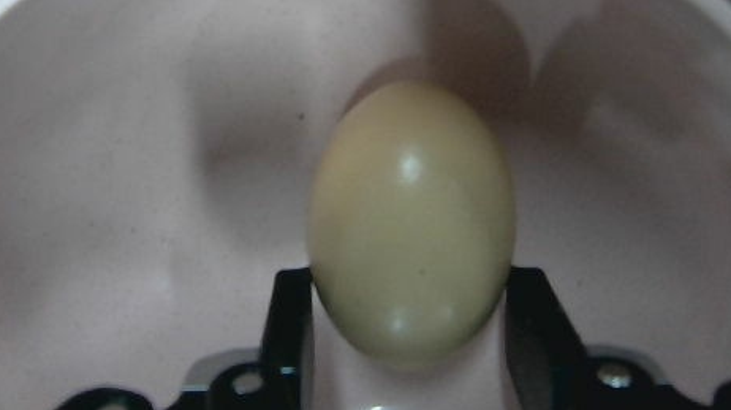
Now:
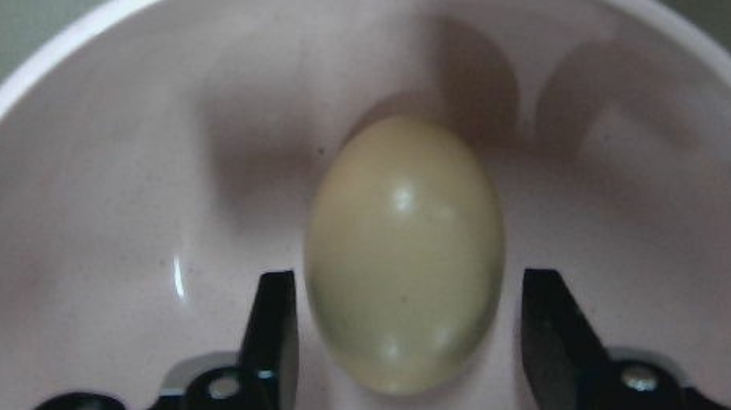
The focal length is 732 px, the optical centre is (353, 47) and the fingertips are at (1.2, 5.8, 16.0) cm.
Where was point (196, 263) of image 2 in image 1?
[189, 252]
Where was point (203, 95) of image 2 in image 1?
[184, 60]
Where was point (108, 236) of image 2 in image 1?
[87, 216]
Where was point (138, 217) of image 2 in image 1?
[120, 197]
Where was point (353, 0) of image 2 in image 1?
out of view
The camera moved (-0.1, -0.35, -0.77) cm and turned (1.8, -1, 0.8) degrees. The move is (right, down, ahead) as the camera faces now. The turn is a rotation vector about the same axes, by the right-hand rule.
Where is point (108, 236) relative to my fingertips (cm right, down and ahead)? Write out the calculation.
Match in image 1: (87, 216)
Lens distortion: small
Without the rotation = (87, 216) rotated by (-1.8, 1, -0.8) degrees = (102, 243)
Disparity in y = 243 - 236 = 7 px, too small to triangulate
Depth: about 15.5 cm
Right of the camera = (x - centre x) * depth / focal length = (108 - 353) * 15.5 / 732 = -5.2 cm
Down from the camera = (y - centre y) * depth / focal length = (236 - 47) * 15.5 / 732 = 4.0 cm
Offset = (right, down, depth) - fingertips = (-5.2, 4.0, 15.5) - (1.2, 5.8, 16.0) = (-6.4, -1.8, -0.5) cm
Would the fingertips close on that exact spot? no
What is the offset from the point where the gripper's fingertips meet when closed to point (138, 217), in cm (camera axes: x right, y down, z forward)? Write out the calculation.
Match in image 1: (120, 197)
Lens distortion: small
Without the rotation = (120, 197) rotated by (-1.8, 1, -0.8) degrees = (135, 223)
Disparity in y = 223 - 217 = 6 px, too small to triangulate
Depth: about 16.0 cm
Right of the camera = (x - centre x) * depth / focal length = (138 - 353) * 16.0 / 732 = -4.7 cm
Down from the camera = (y - centre y) * depth / focal length = (217 - 47) * 16.0 / 732 = 3.7 cm
Offset = (right, down, depth) - fingertips = (-4.7, 3.7, 16.0) - (1.2, 5.8, 16.0) = (-5.9, -2.1, 0.0) cm
Would the fingertips close on that exact spot? no
